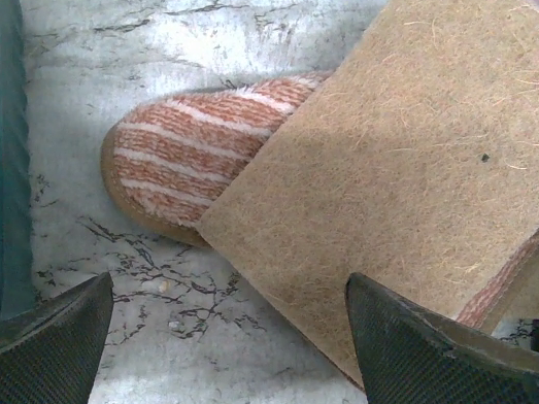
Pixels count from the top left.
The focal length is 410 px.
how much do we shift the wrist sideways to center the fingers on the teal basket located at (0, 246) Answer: Left 0.062 meters
